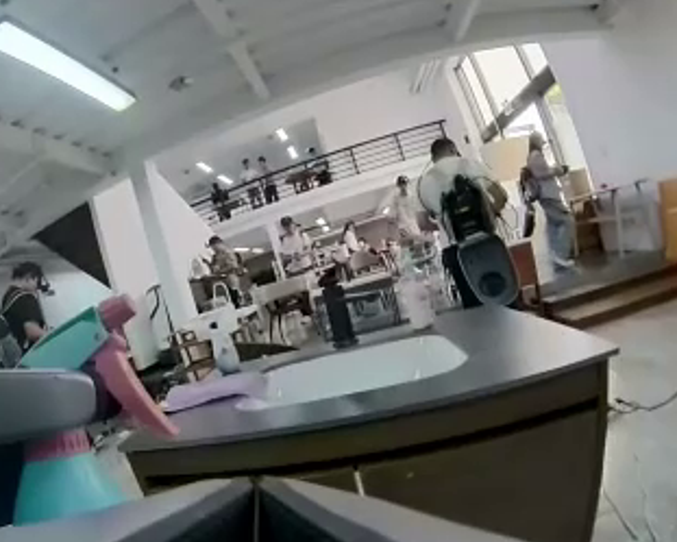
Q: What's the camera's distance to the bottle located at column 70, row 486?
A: 0.1 meters
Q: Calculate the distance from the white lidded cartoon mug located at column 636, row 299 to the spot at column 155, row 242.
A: not in the image
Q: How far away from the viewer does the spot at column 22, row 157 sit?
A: 2.3 meters
